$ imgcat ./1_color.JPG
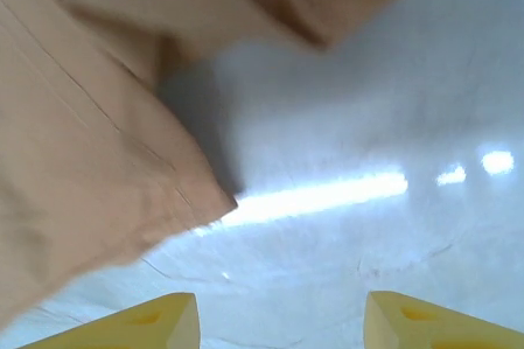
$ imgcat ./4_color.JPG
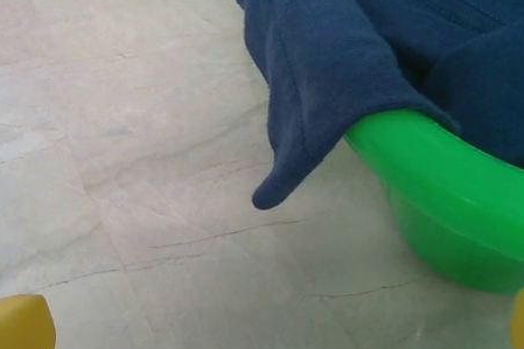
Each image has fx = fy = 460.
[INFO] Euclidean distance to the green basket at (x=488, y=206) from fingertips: 0.045m
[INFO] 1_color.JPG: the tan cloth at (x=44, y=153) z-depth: 0.119m
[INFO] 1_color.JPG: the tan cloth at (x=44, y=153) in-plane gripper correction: left 0.061m; up 0.017m
